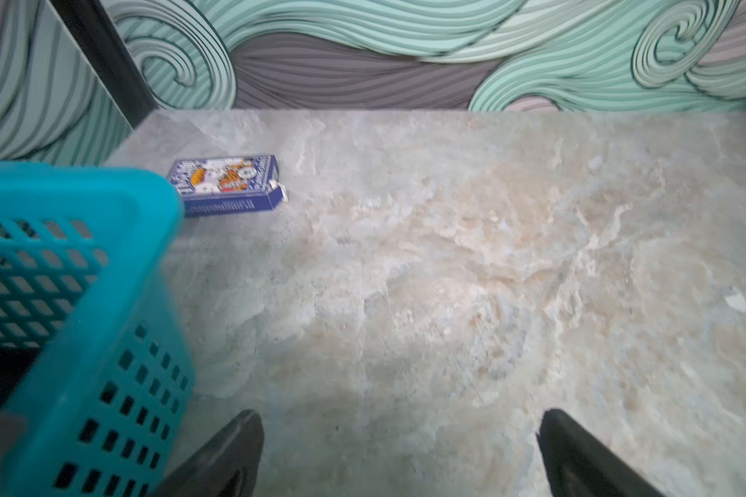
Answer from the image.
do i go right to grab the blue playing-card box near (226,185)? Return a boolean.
false
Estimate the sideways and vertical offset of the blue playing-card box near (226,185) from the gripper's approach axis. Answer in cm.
left 15.1cm, up 2.8cm
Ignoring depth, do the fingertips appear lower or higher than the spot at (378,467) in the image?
higher
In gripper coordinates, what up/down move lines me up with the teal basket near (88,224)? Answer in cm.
up 4.3cm
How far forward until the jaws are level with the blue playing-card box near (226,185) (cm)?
approx. 18.3cm
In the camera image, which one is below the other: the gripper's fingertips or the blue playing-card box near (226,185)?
the gripper's fingertips
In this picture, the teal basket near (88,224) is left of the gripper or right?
left
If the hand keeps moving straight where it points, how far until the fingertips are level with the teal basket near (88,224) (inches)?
approx. 2.2in
